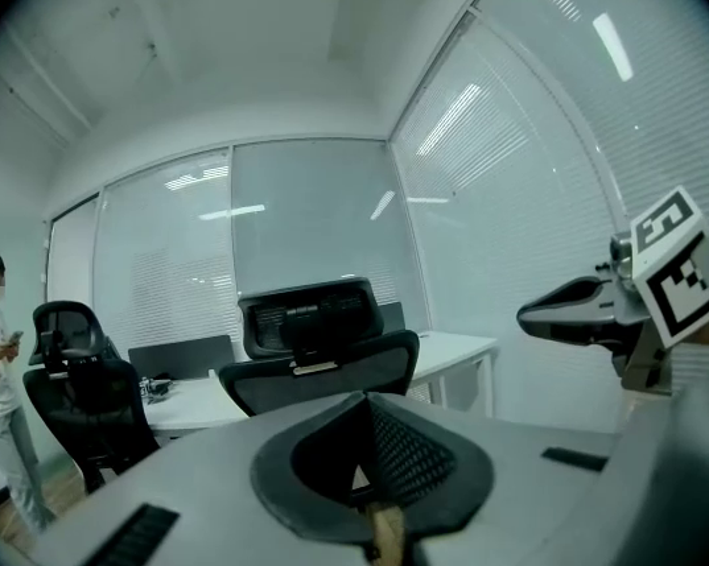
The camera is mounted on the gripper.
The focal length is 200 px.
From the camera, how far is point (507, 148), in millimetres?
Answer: 650 millimetres.
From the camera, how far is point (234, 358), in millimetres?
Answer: 1112 millimetres.
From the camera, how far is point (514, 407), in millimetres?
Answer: 724 millimetres.
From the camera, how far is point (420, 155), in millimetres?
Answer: 1237 millimetres.
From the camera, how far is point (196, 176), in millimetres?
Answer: 1215 millimetres.
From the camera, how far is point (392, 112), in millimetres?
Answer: 1434 millimetres.
